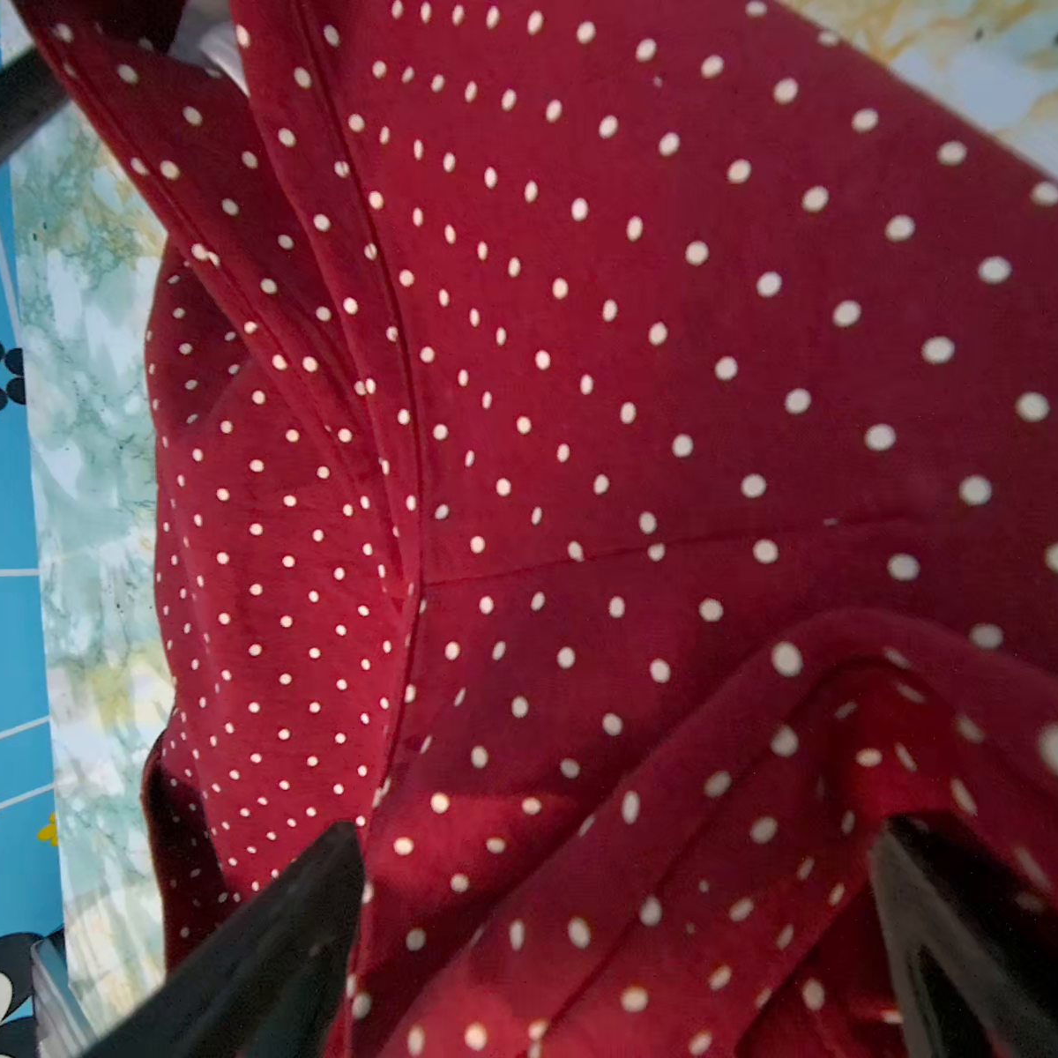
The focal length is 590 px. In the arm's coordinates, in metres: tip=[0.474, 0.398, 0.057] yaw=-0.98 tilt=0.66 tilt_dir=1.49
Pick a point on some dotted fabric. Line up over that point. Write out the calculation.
Dotted fabric: pixel (730, 497)
Spot straight below the gripper: (674, 776)
Offset right in the picture: about 0.010 m
Offset up in the picture: about 0.052 m
Picture right, in the arm's axes = (cos(yaw), sin(yaw)) = (cos(-0.98), sin(-0.98)) = (0.557, -0.830)
Picture up, in the arm's axes = (-sin(yaw), cos(yaw)) = (0.830, 0.557)
Move = offset right * picture right + offset up * picture up = 0.010 * (0.557, -0.830) + 0.052 * (0.830, 0.557) = (0.049, 0.021) m
Goal = tip + move = (0.474, 0.398) + (0.049, 0.021) = (0.523, 0.419) m
Distance to move = sqrt(0.049^2 + 0.021^2) = 0.053 m
Lined up before the move (within 0.02 m)? 0.053 >= 0.02, so no
